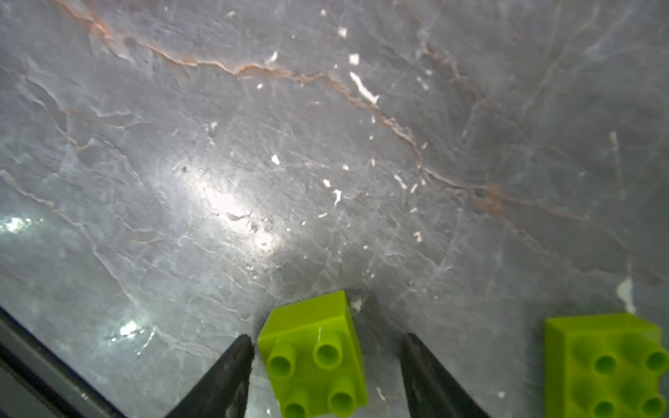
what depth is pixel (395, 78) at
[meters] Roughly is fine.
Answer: about 0.09 m
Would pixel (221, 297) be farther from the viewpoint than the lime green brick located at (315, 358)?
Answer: yes
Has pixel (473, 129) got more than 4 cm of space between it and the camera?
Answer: yes
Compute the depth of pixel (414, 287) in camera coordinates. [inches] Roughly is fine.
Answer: about 4 in
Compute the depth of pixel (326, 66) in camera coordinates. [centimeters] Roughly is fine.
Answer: about 9 cm
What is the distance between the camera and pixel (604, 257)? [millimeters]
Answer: about 88 mm
